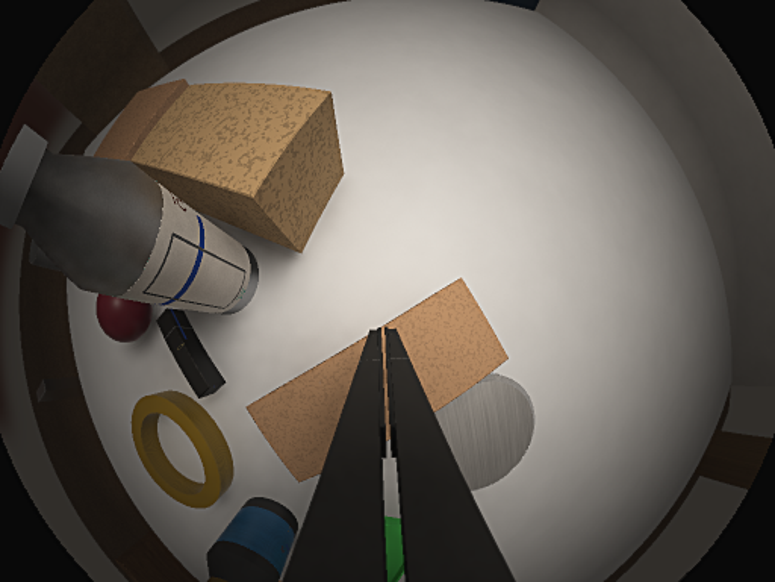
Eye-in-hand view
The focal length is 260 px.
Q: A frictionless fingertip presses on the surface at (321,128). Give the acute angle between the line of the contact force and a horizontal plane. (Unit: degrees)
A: ~0 deg
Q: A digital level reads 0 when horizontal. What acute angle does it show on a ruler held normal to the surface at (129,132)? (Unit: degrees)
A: ~90 deg
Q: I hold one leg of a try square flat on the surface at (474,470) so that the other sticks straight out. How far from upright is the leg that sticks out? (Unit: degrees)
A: ~0 deg
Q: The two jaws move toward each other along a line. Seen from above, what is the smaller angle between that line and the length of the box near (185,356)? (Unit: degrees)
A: ~52 deg
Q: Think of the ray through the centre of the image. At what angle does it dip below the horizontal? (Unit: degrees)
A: ~81 deg
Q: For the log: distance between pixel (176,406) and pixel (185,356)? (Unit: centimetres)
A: ~4.2 centimeters
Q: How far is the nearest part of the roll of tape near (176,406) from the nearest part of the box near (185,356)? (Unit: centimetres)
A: ~2.1 centimeters
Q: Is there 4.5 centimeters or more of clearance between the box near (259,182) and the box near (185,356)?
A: Yes
